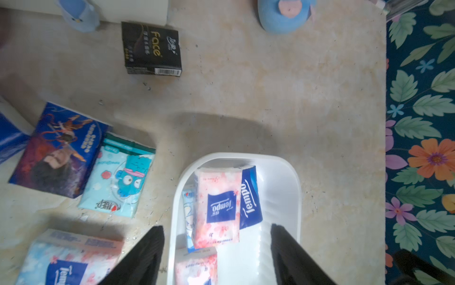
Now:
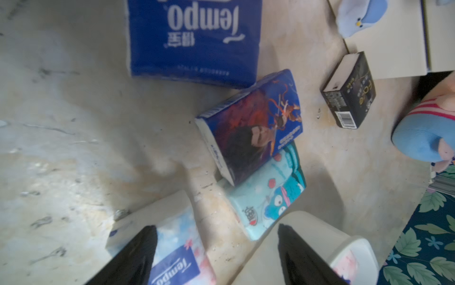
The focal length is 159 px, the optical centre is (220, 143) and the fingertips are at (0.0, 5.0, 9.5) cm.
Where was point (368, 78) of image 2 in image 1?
[149, 31]
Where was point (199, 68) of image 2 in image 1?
out of view
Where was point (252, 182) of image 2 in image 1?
[89, 186]
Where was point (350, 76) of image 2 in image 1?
[124, 49]
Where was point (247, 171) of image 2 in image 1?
[70, 184]
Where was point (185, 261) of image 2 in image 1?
[65, 268]
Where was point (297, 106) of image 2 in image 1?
[75, 116]
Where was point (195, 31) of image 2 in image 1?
out of view
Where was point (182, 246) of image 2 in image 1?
[50, 264]
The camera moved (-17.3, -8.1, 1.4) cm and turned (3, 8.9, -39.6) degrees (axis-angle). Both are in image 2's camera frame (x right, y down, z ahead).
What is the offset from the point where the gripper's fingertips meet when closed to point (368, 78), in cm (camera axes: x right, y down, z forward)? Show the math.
Match in image 1: (149, 31)
Lens distortion: small
Without the rotation = (149, 31) rotated by (-3, -8.9, 39.6) degrees = (211, 11)
Disparity in x = 211 − 368 = -157 px
Pixels from centre = 211 − 220 = -9 px
Depth = (focal length × move right − pixels from centre × move ahead) / disparity = (159 × (-17.3) − (-9) × 1.4) / (-157) = (-2750.7 − (-12.6)) / (-157) = -2738.1 / (-157) = 17.4 cm
Right of the camera ≈ 16.3 cm
Down from the camera ≈ -6.7 cm
Offset = (right, down, depth) − fingertips = (16.3, -6.7, 17.4) − (0.0, 5.0, 9.5) = (16.3, -11.7, 7.9) cm
Between the fingers? no
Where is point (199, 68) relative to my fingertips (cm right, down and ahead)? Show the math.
Match in image 1: out of view, so can't triangulate
Depth ≈ 8.5 cm
Right of the camera ≈ -1.1 cm
Down from the camera ≈ -3.7 cm
Offset = (right, down, depth) − fingertips = (-1.1, -3.7, 8.5) − (0.0, 5.0, 9.5) = (-1.1, -8.7, -1.0) cm
Between the fingers? no
